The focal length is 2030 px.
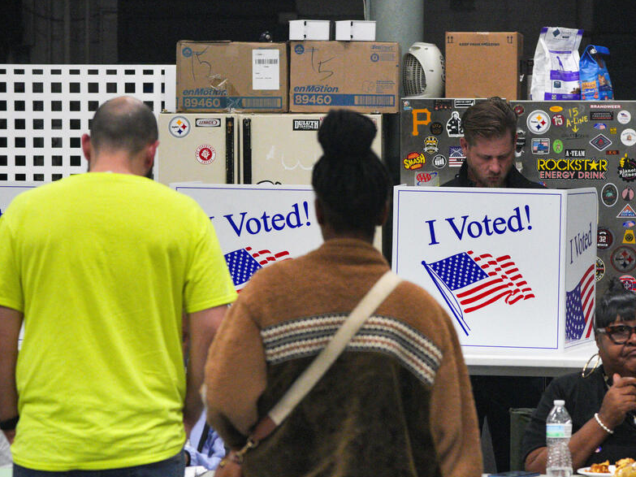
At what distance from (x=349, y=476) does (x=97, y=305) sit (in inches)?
50.5

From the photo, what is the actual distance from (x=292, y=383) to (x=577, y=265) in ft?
14.2

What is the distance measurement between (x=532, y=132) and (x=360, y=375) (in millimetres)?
7954

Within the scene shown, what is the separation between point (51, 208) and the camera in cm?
504

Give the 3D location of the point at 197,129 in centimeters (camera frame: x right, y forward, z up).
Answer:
(-66, 1116, 60)

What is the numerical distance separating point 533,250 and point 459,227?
0.98 feet

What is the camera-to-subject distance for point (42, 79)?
10.5 m

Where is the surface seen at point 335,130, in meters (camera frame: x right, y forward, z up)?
(0.04, 4.08, 0.22)

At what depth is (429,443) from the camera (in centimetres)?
403

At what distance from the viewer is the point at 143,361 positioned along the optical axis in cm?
507

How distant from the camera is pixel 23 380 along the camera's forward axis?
16.8 ft

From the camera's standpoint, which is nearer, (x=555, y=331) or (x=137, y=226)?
(x=137, y=226)

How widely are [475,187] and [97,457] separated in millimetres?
3656

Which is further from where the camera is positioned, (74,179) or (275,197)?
(275,197)

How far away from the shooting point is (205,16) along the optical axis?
1746cm

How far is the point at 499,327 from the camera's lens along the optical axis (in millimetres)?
7821

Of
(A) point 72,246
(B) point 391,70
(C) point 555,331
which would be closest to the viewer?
(A) point 72,246

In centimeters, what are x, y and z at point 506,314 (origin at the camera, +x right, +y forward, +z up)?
(72, 781, -29)

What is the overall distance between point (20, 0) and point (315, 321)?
13973mm

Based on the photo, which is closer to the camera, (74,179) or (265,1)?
(74,179)

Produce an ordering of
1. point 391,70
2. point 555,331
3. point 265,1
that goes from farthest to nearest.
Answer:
point 265,1
point 391,70
point 555,331

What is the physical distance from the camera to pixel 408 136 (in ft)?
38.6

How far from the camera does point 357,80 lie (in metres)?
10.9
